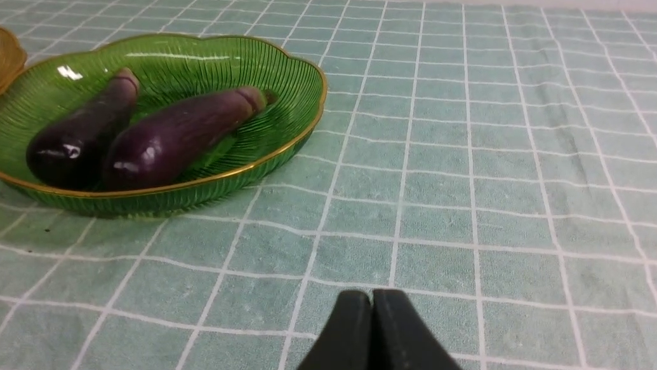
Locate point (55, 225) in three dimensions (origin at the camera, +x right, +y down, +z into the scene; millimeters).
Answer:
(-170, 25, 368)

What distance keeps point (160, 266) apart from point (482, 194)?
21.2 cm

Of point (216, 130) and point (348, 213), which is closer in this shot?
point (348, 213)

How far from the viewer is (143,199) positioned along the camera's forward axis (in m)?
0.342

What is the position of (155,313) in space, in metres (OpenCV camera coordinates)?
(-0.091, 0.067, 0.307)

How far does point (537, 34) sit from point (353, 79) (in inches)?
9.44

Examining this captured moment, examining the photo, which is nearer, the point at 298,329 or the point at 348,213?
the point at 298,329

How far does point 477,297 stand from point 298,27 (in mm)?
439

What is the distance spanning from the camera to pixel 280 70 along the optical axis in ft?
1.649

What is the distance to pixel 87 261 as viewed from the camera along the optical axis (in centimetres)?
34.0

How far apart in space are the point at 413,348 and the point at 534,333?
226 millimetres

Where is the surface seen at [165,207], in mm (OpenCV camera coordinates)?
(-99, 14, 358)

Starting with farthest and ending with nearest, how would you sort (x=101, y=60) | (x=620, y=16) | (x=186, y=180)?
1. (x=620, y=16)
2. (x=101, y=60)
3. (x=186, y=180)

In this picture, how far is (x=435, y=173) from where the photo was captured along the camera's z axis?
16.20 inches

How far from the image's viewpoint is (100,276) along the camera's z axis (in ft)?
1.079

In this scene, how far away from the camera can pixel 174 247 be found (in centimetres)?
34.8

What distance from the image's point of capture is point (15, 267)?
1.104ft

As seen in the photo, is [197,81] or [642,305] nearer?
[642,305]

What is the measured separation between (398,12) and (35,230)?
1.609 feet

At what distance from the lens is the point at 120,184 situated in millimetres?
357

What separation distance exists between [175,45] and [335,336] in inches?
18.79

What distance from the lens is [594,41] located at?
0.616 meters

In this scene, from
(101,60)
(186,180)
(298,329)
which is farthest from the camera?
(101,60)
